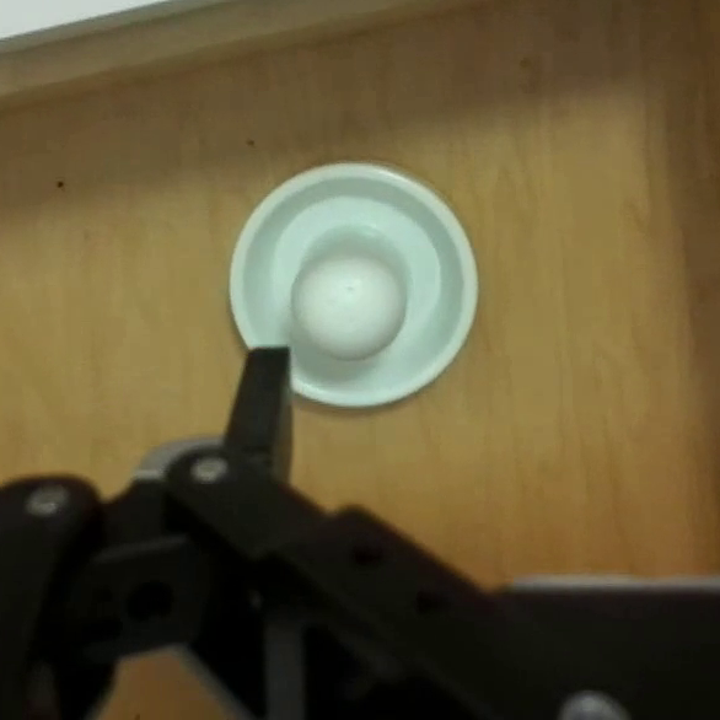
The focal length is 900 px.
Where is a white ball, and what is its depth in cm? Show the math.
Pixel: (348, 294)
Endpoints: (293, 307), (404, 307)
Size in the image = 404 - 293 = 111 px
Physical size ≈ 4.1 cm
Distance = focal length · physical size / size in the image = 900 · 4.1 / 111 = 33.2 cm
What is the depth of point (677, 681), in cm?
8.3
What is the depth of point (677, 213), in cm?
37.1
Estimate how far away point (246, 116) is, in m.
0.37
